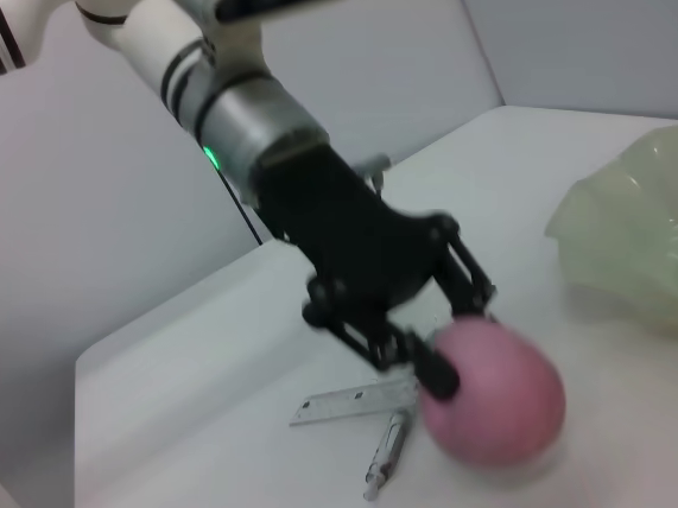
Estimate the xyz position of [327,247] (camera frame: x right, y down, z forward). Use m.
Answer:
(-0.006, -0.003, 0.347)

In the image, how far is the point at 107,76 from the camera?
2.552ft

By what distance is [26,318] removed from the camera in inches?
31.81

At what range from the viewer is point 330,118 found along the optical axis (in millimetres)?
868

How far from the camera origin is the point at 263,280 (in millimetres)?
765

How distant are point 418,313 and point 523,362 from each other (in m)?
0.243

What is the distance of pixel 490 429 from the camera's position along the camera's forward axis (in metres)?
0.307

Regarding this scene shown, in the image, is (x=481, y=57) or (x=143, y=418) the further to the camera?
(x=481, y=57)

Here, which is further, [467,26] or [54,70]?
[467,26]

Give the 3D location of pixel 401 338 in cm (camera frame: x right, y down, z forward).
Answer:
(2.9, 3.9, 33.2)

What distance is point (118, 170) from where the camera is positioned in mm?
804

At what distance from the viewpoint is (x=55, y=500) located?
2.855 ft

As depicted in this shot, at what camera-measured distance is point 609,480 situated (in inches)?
13.39

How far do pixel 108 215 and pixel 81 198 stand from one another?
3.3cm

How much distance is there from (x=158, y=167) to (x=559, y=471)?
59.5 cm

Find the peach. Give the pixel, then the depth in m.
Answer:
(501, 398), 0.306 m

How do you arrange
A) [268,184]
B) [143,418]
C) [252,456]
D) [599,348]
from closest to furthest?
[268,184] < [599,348] < [252,456] < [143,418]

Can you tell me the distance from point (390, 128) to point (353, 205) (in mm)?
553
